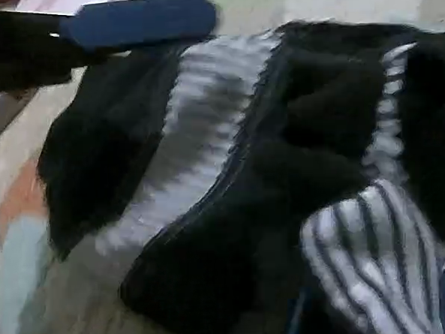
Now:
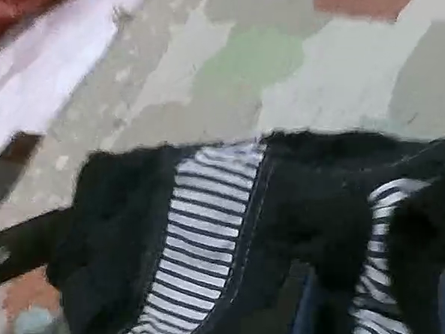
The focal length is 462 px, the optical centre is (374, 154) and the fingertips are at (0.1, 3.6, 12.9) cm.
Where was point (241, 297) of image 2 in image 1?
[241, 179]
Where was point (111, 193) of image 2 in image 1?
[112, 89]
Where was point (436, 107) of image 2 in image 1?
out of view
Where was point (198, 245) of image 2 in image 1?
[198, 128]
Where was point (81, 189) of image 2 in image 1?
[83, 89]
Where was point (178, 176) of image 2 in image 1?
[184, 60]
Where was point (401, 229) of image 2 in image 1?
[420, 88]
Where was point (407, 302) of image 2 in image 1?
[419, 169]
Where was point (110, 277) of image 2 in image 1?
[102, 170]
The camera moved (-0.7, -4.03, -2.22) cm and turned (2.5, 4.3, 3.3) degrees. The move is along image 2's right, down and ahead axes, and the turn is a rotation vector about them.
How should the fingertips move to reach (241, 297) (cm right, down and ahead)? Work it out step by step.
Match in image 1: (241, 179)
Lens distortion: too large to triangulate
Depth by eye ≈ 18.3 cm
Right of the camera ≈ -5.6 cm
Down from the camera ≈ 6.1 cm
From the fingertips = (right, down, depth) - fingertips = (-5.6, 6.1, 18.3) - (0.1, 3.6, 12.9) = (-5.7, 2.5, 5.4) cm
If I closed now, would that point be between the fingertips? no
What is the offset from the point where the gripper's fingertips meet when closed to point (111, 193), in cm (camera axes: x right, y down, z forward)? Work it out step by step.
Match in image 1: (112, 89)
Lens distortion: too large to triangulate
Depth by eye ≈ 22.3 cm
Right of the camera ≈ -14.4 cm
Down from the camera ≈ 2.1 cm
From the fingertips = (right, down, depth) - fingertips = (-14.4, 2.1, 22.3) - (0.1, 3.6, 12.9) = (-14.5, -1.5, 9.4) cm
If I closed now, would that point be between the fingertips? no
